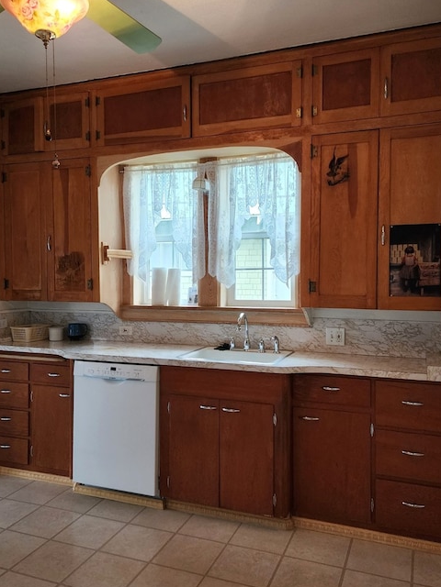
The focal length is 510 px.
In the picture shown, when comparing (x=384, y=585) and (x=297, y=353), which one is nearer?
(x=384, y=585)

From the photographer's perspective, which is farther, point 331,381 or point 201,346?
point 201,346

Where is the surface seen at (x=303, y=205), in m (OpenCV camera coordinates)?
(0.49, -0.52, 3.04)

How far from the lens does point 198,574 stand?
7.91ft

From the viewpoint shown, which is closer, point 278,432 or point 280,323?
point 278,432

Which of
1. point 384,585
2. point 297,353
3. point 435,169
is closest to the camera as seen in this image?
point 384,585

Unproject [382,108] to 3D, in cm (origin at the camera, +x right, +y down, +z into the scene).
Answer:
(89, -102, 284)

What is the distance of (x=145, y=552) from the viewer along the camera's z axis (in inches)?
102

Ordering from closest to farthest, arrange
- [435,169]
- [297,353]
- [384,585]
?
[384,585]
[435,169]
[297,353]

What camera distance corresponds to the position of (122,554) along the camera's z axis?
8.47 ft

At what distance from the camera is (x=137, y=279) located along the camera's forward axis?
3.89 metres

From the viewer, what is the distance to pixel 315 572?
96.0 inches

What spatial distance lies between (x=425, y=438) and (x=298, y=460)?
0.69 metres

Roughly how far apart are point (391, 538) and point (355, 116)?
7.56ft

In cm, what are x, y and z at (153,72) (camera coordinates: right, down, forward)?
(-44, -144, 334)

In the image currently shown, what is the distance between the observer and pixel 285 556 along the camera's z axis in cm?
258

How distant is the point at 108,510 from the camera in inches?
121

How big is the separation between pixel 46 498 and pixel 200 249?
1.92 m

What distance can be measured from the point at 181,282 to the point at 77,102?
1465mm

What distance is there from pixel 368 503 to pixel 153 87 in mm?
2829

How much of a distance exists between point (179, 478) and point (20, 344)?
60.6 inches

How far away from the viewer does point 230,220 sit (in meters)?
3.55

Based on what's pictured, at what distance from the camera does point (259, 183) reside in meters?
3.43
